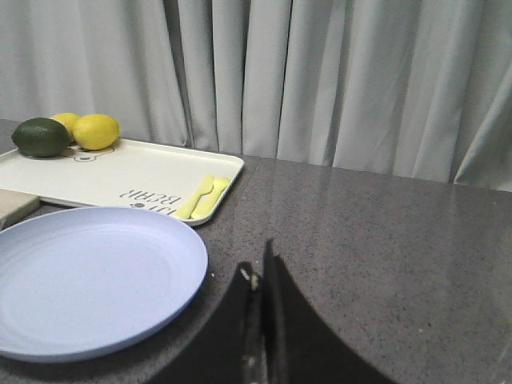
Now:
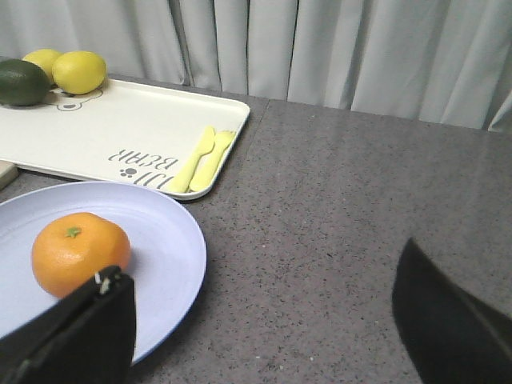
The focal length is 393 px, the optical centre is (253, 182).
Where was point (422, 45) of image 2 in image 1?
[388, 111]
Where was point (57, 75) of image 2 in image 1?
[77, 133]
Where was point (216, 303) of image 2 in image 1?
[215, 302]
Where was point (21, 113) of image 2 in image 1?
[42, 162]
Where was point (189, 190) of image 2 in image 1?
[191, 218]
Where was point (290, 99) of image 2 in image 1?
[279, 157]
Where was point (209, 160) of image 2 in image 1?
[208, 198]
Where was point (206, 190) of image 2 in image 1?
[206, 218]
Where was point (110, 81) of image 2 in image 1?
[122, 140]
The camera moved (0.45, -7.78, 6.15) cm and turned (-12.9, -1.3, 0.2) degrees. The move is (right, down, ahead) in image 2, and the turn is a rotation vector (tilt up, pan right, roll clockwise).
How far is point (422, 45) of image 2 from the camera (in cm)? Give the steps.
In image 1: (388, 111)
Lens distortion: small
Corrected for the turn = (388, 111) rotated by (12.9, 1.3, -0.2) degrees = (408, 12)
Shift in y = 12 - 45 = -33 px
Pixels from centre = 12 - 182 = -170 px
Depth = (focal length * move down - pixels from centre * move ahead) / shift = (393 * (-7.78) - (-170) * 6.15) / (-33) = (-3057.54 - (-1045.5)) / (-33) = -2012.04 / (-33) = 61.0 cm
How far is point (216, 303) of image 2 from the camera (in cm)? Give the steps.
In image 1: (215, 302)
Lens distortion: small
Corrected for the turn = (215, 302) rotated by (12.9, 1.3, -0.2) degrees = (226, 210)
Shift in y = 210 - 303 = -93 px
Pixels from centre = 210 - 182 = 28 px
Depth = (focal length * move down - pixels from centre * move ahead) / shift = (393 * (-7.78) - 28 * 6.15) / (-93) = (-3057.54 - 172.2) / (-93) = -3229.74 / (-93) = 34.7 cm
